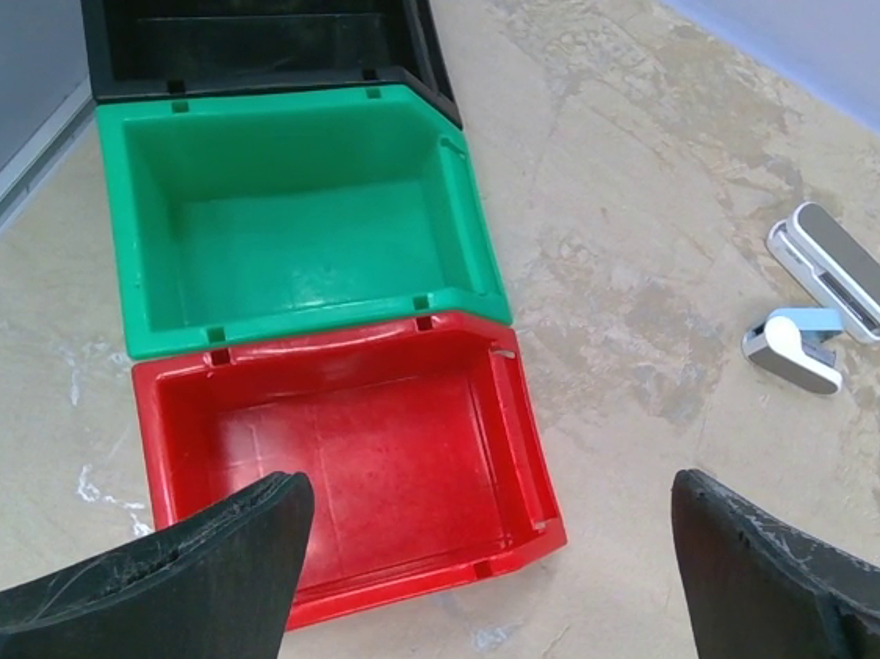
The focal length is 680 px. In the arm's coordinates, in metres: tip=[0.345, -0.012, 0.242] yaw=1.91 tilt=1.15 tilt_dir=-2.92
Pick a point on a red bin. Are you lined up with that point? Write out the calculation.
Red bin: pixel (353, 460)
Spot straight below the gripper: (398, 542)
Offset right in the picture ≈ -0.026 m
Offset up in the picture ≈ 0.042 m
Picture right, in the arm's axes = (cos(yaw), sin(yaw)) = (cos(1.91), sin(1.91)) = (-0.333, 0.943)
Picture up, in the arm's axes = (-sin(yaw), cos(yaw)) = (-0.943, -0.333)
Move = offset right × picture right + offset up × picture up = -0.026 × (-0.333, 0.943) + 0.042 × (-0.943, -0.333) = (-0.031, -0.039) m
New position = tip + move = (0.345, -0.012) + (-0.031, -0.039) = (0.314, -0.051) m
Length of the move = √((-0.031)² + (-0.039)²) = 0.050 m
Lined up (within 0.02 m)? 0.050 ≥ 0.02, so no
